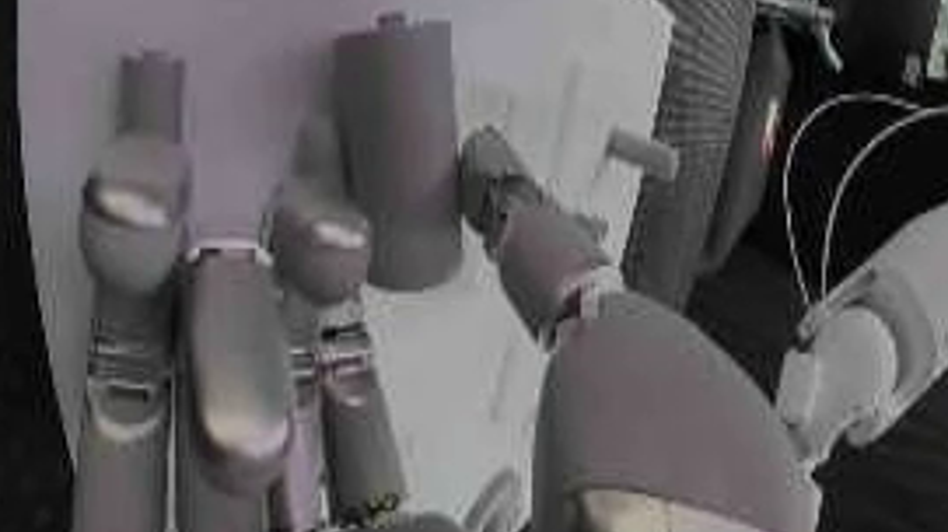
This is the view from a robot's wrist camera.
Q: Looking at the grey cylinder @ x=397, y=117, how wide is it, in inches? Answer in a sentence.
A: It's about 1.3 inches across.
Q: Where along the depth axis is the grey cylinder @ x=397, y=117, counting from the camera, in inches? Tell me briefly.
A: About 4.9 inches.
